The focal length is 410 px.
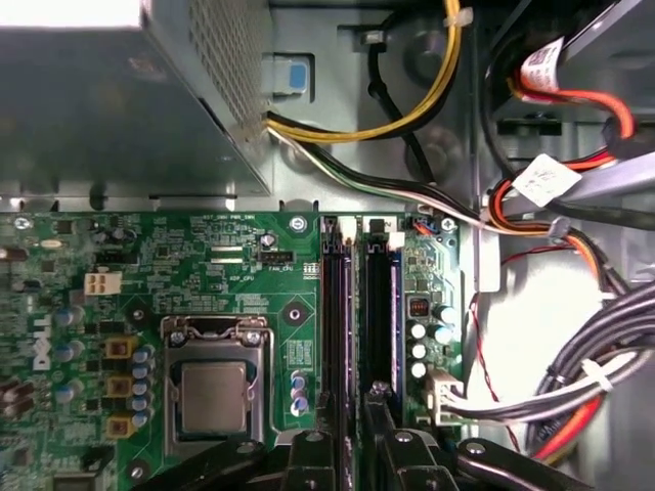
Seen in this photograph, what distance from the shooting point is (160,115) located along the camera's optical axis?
0.090 m

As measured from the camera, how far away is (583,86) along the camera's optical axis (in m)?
0.162

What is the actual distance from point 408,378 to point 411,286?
43 millimetres

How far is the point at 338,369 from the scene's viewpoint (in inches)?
7.43

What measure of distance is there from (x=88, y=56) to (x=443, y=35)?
0.638ft

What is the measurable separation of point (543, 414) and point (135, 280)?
7.23 inches

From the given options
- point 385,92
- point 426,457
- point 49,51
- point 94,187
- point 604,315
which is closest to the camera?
point 49,51

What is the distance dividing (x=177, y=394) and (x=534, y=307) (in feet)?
0.607

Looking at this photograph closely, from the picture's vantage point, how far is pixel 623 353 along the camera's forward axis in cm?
14.3

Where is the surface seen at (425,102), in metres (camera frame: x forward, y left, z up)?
(0.152, -0.037, 0.056)

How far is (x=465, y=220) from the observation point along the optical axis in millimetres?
189

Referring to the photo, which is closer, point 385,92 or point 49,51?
point 49,51

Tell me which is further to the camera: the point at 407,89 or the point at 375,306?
the point at 407,89

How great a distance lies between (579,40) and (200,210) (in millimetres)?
167

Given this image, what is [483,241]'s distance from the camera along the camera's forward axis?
8.02 inches

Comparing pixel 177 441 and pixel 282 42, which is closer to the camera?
pixel 177 441

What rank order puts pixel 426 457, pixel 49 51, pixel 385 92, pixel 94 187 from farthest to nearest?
1. pixel 385 92
2. pixel 94 187
3. pixel 426 457
4. pixel 49 51

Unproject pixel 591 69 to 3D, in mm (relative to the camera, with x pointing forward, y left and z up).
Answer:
(147, -97, 67)

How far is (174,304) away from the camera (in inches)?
7.67

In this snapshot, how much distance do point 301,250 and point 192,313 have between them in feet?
0.198

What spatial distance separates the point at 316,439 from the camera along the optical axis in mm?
97

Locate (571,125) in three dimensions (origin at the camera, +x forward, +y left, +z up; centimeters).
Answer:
(20.6, -12.6, 6.4)

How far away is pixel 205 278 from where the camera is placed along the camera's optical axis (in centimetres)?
19.5
